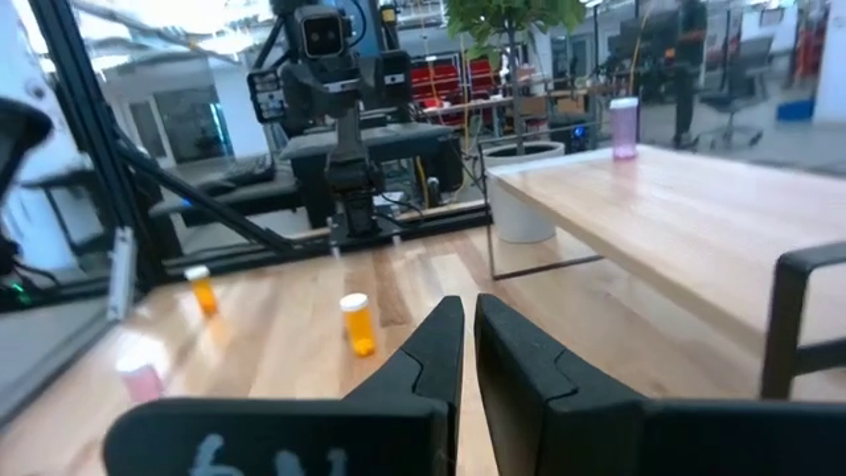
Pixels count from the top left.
To extend this photo's scene beyond the orange medicine bottle at (353,302), continuing away from the gripper, should I add canvas on the right or left edge?
=> Left.
If I want to set a napkin beside the orange medicine bottle at (353,302) on the side facing the pink bottle at (624,106), which side of the orange medicine bottle at (353,302) is that in the image, right or left?
=> Right.
Pushed sideways the short way to the frame's border, which border does the pink bottle at (624,106) hit, left or right?
=> Right.
